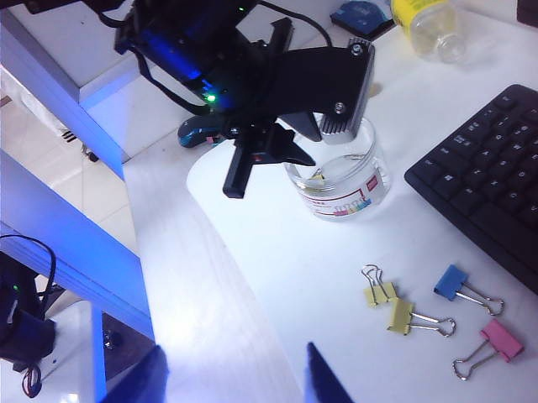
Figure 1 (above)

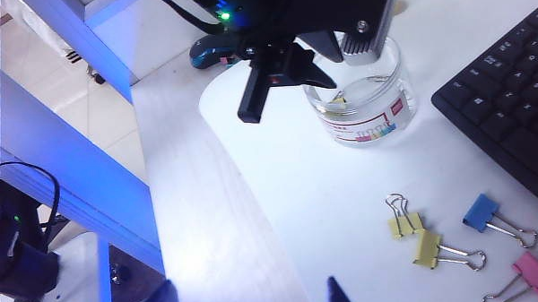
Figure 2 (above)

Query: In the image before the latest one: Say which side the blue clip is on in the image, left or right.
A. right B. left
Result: A.
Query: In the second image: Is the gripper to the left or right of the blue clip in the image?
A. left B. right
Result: A.
